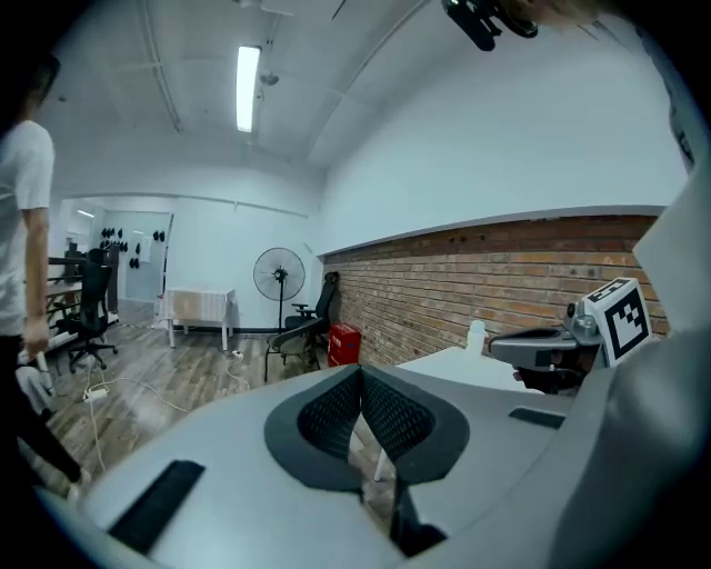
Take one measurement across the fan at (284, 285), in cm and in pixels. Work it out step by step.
Real size ≈ 66.7 cm
Edges: (265, 295), (304, 275)
Size in the image = sqrt((304 - 265)^2 + (295 - 275)^2) = 44 px
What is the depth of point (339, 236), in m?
2.019
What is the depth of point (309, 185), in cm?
272.2
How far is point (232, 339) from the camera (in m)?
2.054
